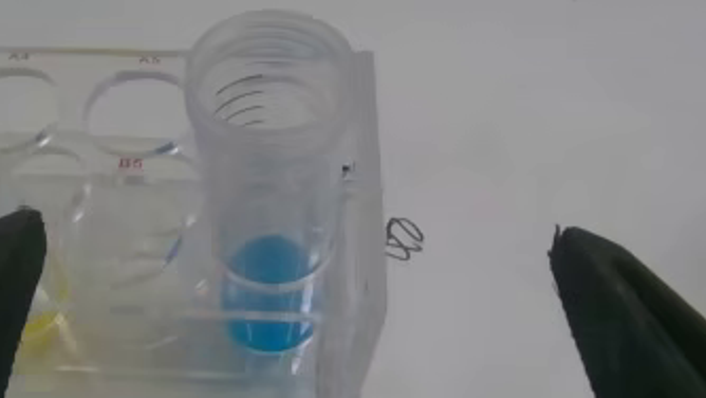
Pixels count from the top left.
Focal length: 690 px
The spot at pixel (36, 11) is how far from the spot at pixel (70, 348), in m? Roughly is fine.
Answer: 0.17 m
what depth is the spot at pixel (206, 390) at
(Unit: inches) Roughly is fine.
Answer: 8 in
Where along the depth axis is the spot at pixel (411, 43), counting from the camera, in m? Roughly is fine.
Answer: 0.31 m
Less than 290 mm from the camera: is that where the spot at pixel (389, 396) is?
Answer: Yes
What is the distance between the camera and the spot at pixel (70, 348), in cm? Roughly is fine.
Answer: 20 cm
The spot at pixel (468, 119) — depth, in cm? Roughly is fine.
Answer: 29 cm
